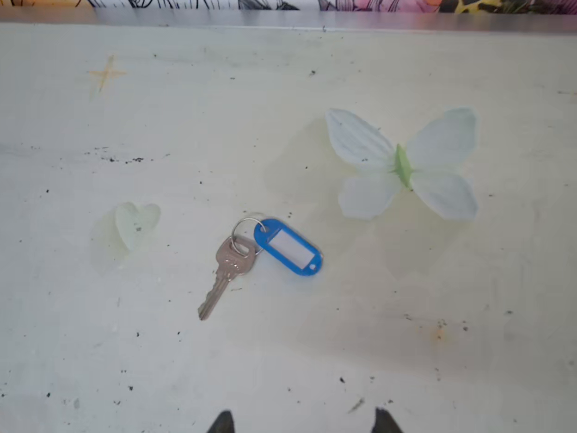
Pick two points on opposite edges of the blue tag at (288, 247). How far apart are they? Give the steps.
Real size ≈ 5.0 cm
Edge pixels: (257, 224), (319, 270)
Size in the image = √((319 - 257)² + (270 - 224)²) = 77 px
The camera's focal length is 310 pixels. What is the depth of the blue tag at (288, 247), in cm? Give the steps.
Distance = focal length × real size / size in the image = 310 × 5.0 / 77 = 20.1 cm
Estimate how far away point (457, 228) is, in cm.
19.8
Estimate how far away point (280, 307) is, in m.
0.193
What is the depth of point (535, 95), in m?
0.222
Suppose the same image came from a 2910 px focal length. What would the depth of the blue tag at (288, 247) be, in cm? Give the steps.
Distance = focal length × real size / size in the image = 2910 × 5.0 / 77 = 189.0 cm
